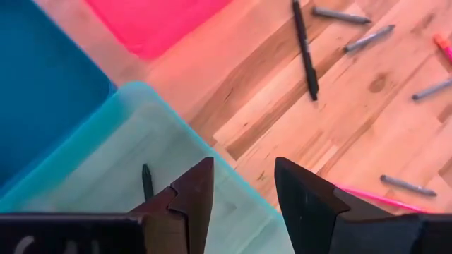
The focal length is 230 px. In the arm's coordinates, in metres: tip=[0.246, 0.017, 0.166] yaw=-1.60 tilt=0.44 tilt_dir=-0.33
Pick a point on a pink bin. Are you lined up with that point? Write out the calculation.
Pink bin: at (148, 23)
Spot straight below the gripper: (216, 153)
Gap right in the image ≈ -0.086 m
Gap up in the image ≈ 0.162 m
Image right, in the arm's axes = (cos(yaw), sin(yaw)) = (cos(-1.60), sin(-1.60)) = (-0.029, -1.000)
Image up, in the arm's axes = (-sin(yaw), cos(yaw)) = (1.000, -0.029)
Move = gap right × image right + gap up × image up = -0.086 × (-0.029, -1.000) + 0.162 × (1.000, -0.029) = (0.164, 0.081) m
New position = tip + move = (0.246, 0.017) + (0.164, 0.081) = (0.410, 0.098) m
Distance to move = √(0.164² + 0.081²) = 0.183 m
Lined up (within 0.02 m)? 0.183 ≥ 0.02, so no
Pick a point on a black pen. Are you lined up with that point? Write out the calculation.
Black pen: at (311, 76)
Spot straight below the gripper: (216, 153)
Gap right in the image ≈ 0.127 m
Gap up in the image ≈ 0.102 m
Image right, in the arm's axes = (cos(yaw), sin(yaw)) = (cos(-1.60), sin(-1.60)) = (-0.029, -1.000)
Image up, in the arm's axes = (-sin(yaw), cos(yaw)) = (1.000, -0.029)
Move = gap right × image right + gap up × image up = 0.127 × (-0.029, -1.000) + 0.102 × (1.000, -0.029) = (0.098, -0.130) m
New position = tip + move = (0.246, 0.017) + (0.098, -0.130) = (0.344, -0.113) m
Distance to move = √(0.098² + (-0.130)²) = 0.163 m
Lined up (within 0.02 m)? 0.163 ≥ 0.02, so no
